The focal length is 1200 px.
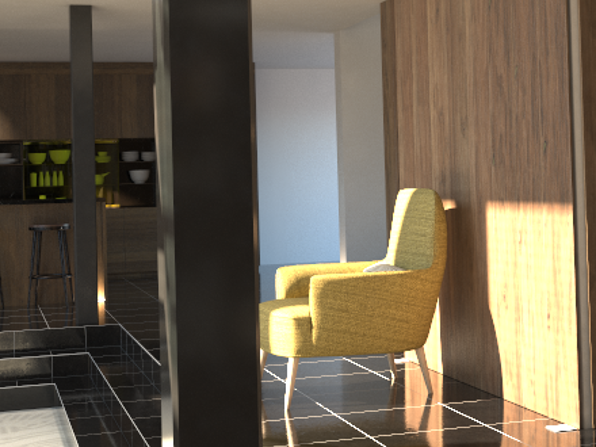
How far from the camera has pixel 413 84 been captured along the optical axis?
7342 mm

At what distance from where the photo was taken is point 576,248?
5.43 metres

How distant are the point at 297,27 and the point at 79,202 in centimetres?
312

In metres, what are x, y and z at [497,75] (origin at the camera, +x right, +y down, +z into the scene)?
(1.03, -0.76, 6.11)

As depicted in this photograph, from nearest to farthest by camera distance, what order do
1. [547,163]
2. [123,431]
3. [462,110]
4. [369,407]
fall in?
[547,163] < [369,407] < [462,110] < [123,431]

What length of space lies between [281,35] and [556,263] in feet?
25.0

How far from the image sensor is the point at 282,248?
16.7 m

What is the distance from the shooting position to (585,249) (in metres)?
5.40

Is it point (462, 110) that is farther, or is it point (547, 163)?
point (462, 110)

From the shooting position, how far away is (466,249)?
662 centimetres

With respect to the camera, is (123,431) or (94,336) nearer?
(123,431)

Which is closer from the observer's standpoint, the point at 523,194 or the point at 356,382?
the point at 523,194

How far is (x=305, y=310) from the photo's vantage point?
6.26 metres

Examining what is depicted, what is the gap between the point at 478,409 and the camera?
5.99 metres

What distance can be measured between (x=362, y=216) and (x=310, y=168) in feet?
14.3

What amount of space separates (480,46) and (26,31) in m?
6.82

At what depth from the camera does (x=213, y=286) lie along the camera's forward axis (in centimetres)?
244

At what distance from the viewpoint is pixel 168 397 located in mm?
2483

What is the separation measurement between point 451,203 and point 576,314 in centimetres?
156

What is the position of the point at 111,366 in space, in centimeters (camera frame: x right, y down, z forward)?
(-137, 105, 914)

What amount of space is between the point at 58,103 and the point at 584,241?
1062cm

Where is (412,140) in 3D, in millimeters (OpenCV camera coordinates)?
(710, -516, 7405)

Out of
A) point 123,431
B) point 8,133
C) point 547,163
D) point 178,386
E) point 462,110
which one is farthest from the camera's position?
point 8,133
